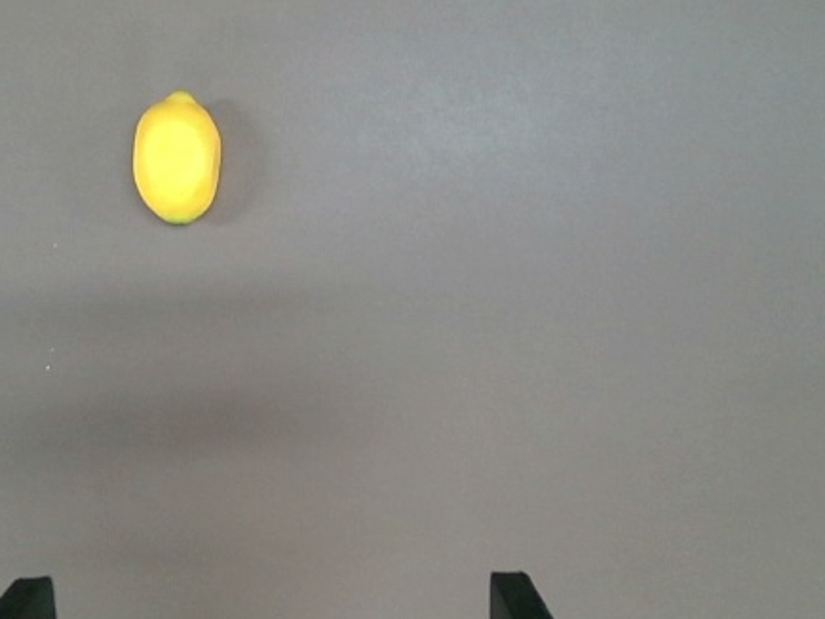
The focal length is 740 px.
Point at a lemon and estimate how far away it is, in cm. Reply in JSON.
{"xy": [175, 154], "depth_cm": 49.4}
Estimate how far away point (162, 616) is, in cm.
61.1
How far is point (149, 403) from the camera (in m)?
0.58
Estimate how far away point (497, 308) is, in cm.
56.3
